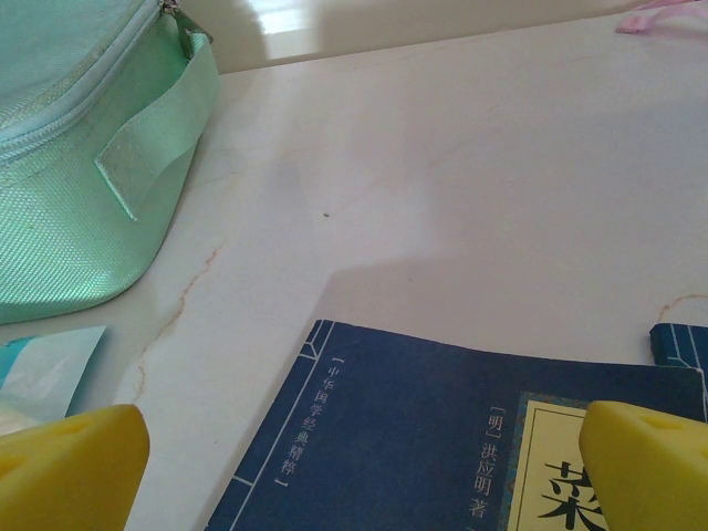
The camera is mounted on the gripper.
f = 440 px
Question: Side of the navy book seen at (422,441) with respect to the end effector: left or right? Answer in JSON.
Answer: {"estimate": "right"}

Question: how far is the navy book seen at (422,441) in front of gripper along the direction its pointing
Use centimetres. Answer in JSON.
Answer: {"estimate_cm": 3.1}

